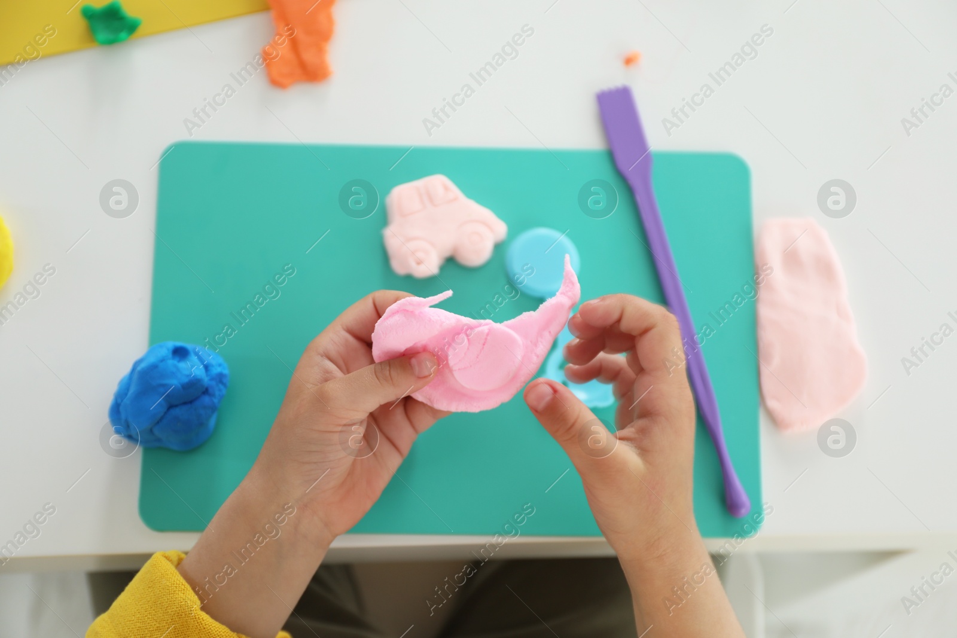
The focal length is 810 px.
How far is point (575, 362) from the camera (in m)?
0.352
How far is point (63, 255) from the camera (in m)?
0.373
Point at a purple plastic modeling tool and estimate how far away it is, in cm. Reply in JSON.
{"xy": [667, 269], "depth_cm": 37.5}
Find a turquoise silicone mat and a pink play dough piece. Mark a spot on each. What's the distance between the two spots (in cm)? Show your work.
Turquoise silicone mat: at (350, 262), depth ≈ 37.4 cm
Pink play dough piece: at (804, 327), depth ≈ 37.2 cm
Difference across the image ≈ 21.1 cm
Depth difference = 37.4 − 37.2 = 0.2 cm
Straight-line distance = √(difference across the image² + depth difference²) = √(21.1² + 0.2²) = 21.1 cm
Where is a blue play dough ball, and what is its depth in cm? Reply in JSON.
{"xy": [170, 397], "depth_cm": 33.6}
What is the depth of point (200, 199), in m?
0.376
